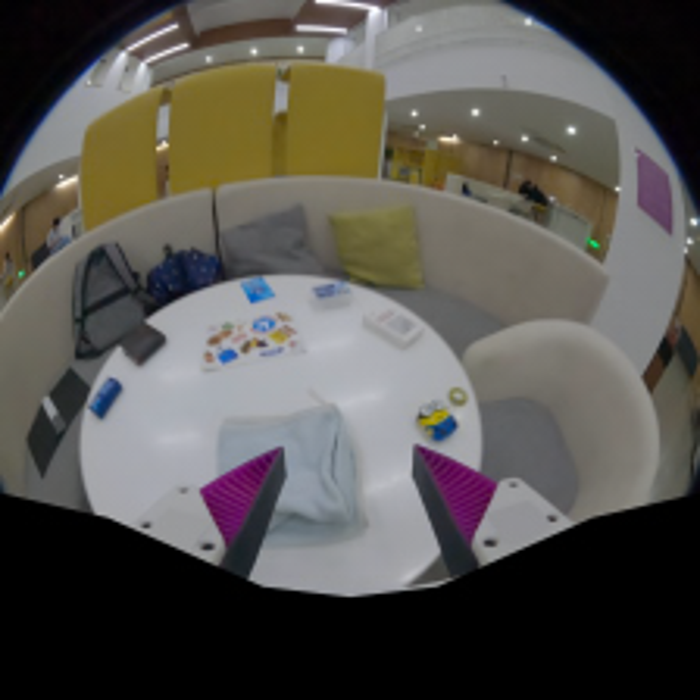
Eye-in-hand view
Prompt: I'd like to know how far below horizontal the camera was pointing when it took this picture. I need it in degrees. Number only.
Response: 42

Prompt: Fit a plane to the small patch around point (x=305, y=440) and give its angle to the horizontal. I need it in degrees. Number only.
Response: 7

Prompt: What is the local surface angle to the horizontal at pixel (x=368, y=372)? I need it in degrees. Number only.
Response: 0

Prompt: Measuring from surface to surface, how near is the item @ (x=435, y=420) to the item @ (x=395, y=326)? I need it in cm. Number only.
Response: 15.8

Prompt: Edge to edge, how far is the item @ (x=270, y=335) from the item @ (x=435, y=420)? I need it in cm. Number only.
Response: 26.0

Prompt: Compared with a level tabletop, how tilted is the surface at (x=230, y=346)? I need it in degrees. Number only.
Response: 0

